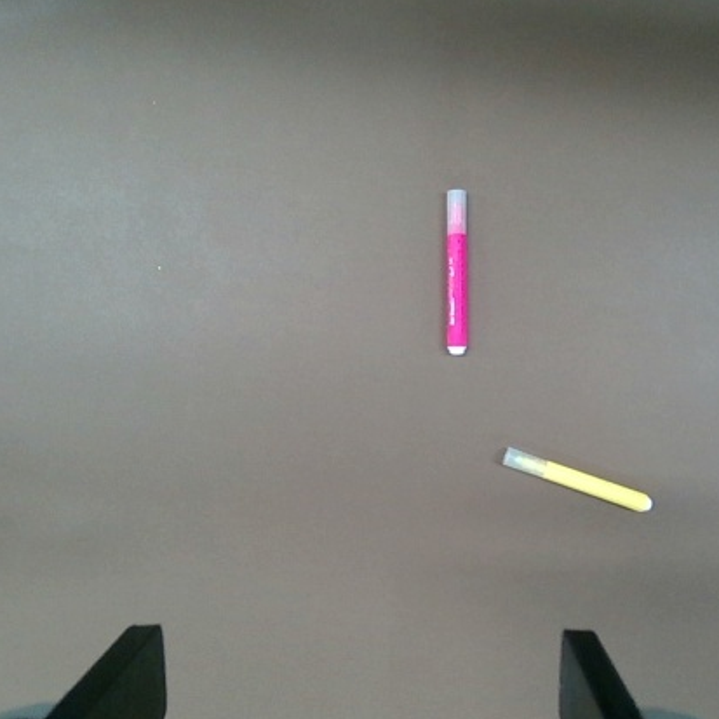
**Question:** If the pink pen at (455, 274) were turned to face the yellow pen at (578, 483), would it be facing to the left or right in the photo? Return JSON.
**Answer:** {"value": "right"}

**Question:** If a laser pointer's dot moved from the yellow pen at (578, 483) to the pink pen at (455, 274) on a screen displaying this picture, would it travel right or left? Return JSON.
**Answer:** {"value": "left"}

